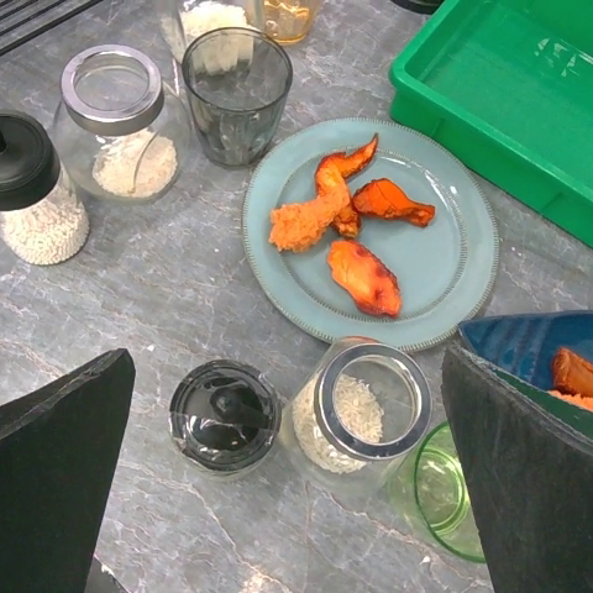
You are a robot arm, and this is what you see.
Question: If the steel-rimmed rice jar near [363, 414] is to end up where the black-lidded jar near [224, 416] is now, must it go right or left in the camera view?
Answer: left

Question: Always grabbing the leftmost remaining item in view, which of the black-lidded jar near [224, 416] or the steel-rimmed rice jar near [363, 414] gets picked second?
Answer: the steel-rimmed rice jar

